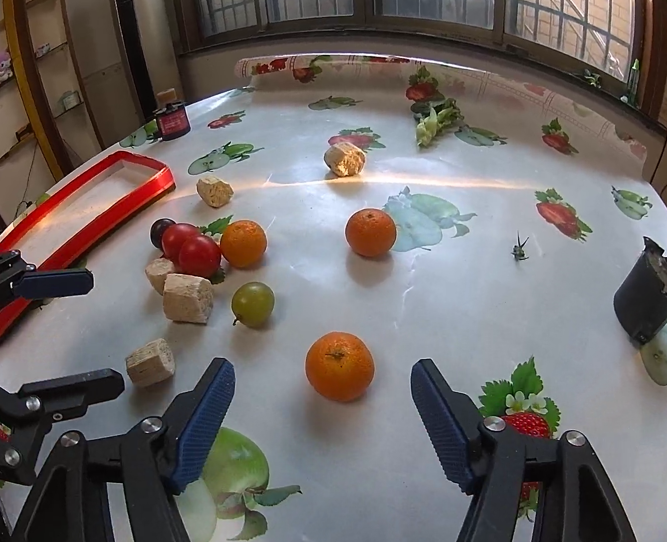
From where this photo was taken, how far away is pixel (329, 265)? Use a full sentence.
The range from the camera to pixel (329, 265) is 22.4 cm.

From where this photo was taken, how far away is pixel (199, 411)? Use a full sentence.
The range from the camera to pixel (199, 411) is 7.9 cm.

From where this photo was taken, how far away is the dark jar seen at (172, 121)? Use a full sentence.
The range from the camera to the dark jar seen at (172, 121) is 43.8 cm.

